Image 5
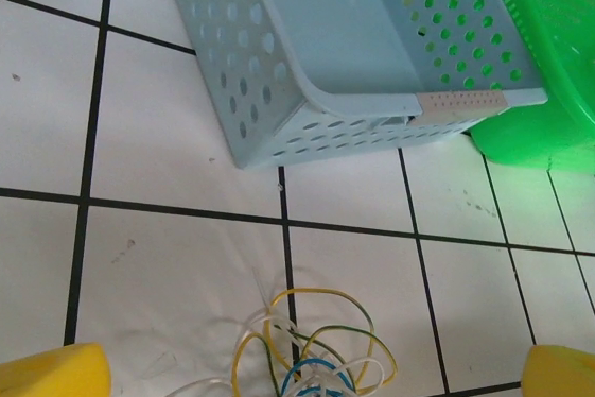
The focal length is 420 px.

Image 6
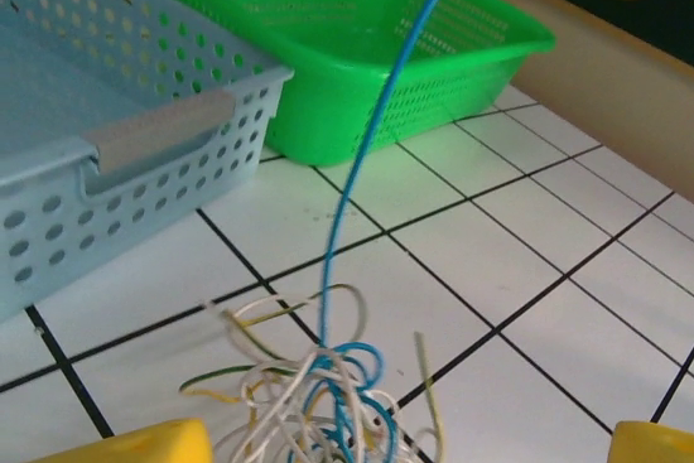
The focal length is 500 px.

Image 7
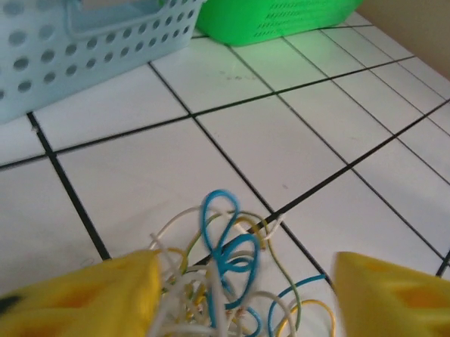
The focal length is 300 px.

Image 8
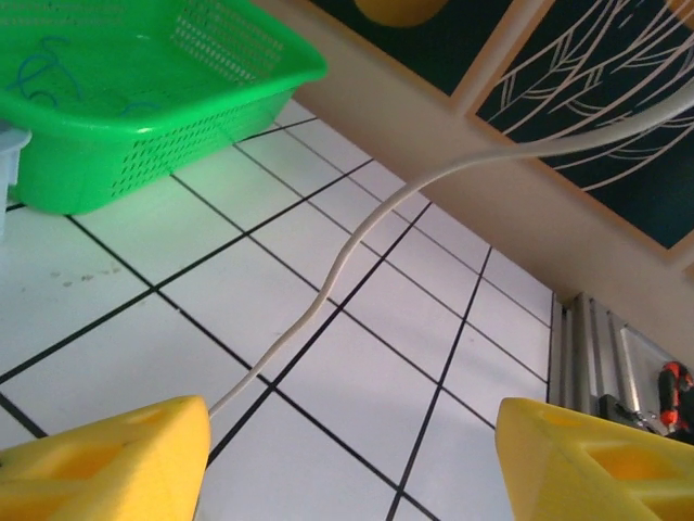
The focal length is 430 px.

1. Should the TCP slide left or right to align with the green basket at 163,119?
left
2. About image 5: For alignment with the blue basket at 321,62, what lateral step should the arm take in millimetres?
right 6
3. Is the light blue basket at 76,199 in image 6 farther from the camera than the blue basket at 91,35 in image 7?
Yes
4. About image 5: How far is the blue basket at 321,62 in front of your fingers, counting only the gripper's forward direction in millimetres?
240
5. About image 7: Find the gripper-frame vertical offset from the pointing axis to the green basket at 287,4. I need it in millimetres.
up 77
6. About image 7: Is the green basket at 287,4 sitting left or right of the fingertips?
right
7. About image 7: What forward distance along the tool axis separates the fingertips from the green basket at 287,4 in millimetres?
277
